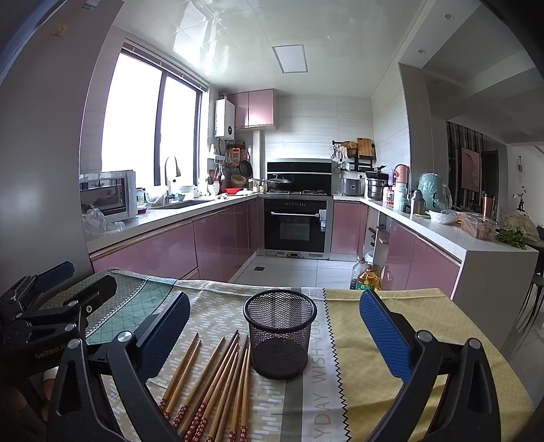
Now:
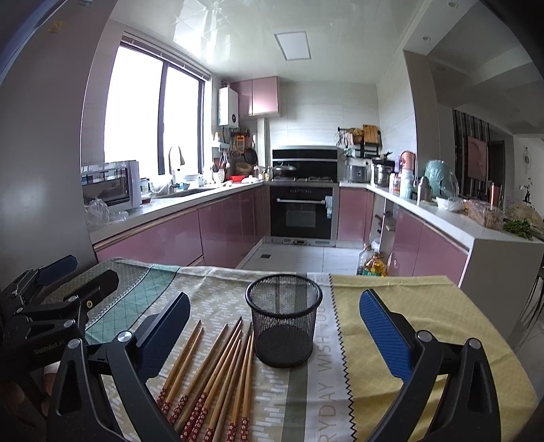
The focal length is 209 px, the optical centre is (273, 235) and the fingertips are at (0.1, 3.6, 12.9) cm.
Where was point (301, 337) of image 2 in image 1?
[296, 350]
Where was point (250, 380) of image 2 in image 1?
[248, 391]
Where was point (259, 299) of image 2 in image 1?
[256, 313]
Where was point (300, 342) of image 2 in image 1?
[296, 355]
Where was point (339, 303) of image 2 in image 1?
[333, 317]
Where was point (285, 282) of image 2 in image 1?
[281, 297]
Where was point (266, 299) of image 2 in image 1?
[263, 312]
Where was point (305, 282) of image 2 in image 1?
[300, 297]
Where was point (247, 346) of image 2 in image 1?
[243, 359]
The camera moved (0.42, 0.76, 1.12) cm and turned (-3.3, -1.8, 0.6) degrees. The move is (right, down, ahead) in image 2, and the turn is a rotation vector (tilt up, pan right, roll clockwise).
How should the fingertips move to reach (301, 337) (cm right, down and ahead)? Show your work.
Same point in image 1: (296, 350)
Lens distortion: too large to triangulate
Depth: about 22.0 cm
Right of the camera: about 3.2 cm
Down from the camera: about 11.8 cm
Offset = (right, down, depth) - fingertips = (3.2, 11.8, 22.0) - (0.1, 3.6, 12.9) = (3.1, 8.2, 9.1) cm
Would the fingertips close on that exact spot? no
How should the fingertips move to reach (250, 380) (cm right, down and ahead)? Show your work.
Same point in image 1: (248, 391)
Lens distortion: too large to triangulate
Depth: about 20.5 cm
Right of the camera: about -2.7 cm
Down from the camera: about 17.4 cm
Offset = (right, down, depth) - fingertips = (-2.7, 17.4, 20.5) - (0.1, 3.6, 12.9) = (-2.8, 13.8, 7.6) cm
Would the fingertips close on that exact spot? no
